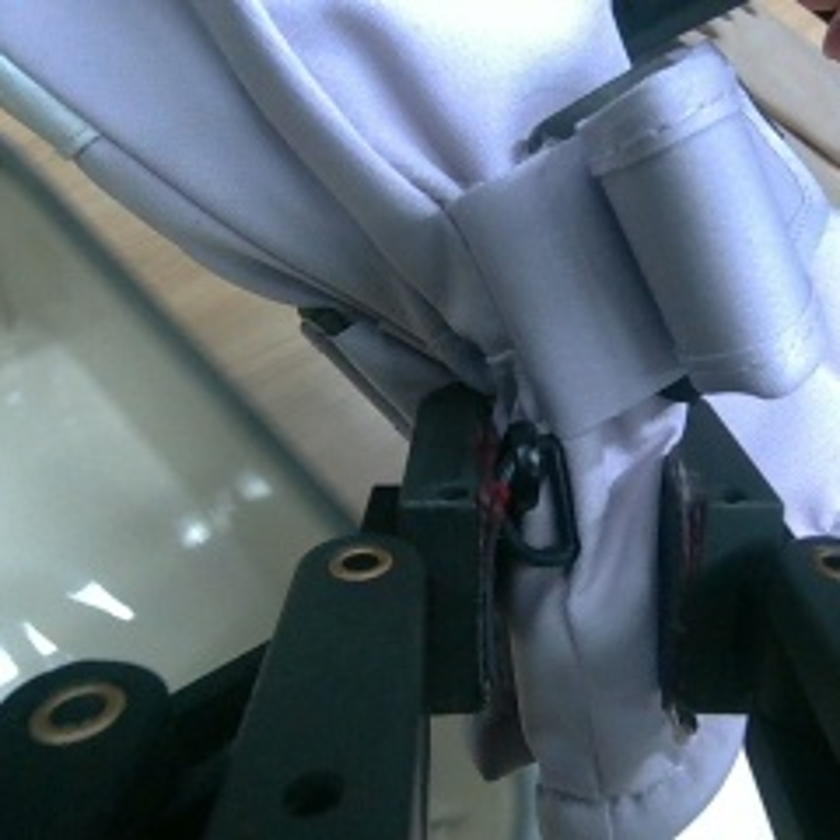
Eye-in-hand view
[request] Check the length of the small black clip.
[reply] 1.6 cm
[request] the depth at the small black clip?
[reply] 8.6 cm
